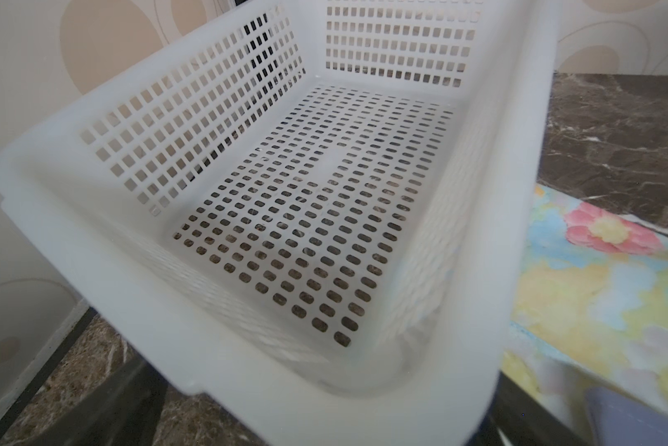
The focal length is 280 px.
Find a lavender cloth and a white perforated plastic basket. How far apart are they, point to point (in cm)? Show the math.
Lavender cloth: at (624, 422), depth ~ 12.9 cm
White perforated plastic basket: at (277, 196), depth ~ 24.7 cm
Offset in the image plane ~ 20.1 cm
Depth offset = 24.7 - 12.9 = 11.8 cm
Distance = sqrt(offset in the image plane**2 + depth offset**2) = sqrt(20.1**2 + 11.8**2) = 23.3 cm
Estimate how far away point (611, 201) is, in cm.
20.4
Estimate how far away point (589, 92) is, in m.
0.284
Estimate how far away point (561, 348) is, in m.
0.153
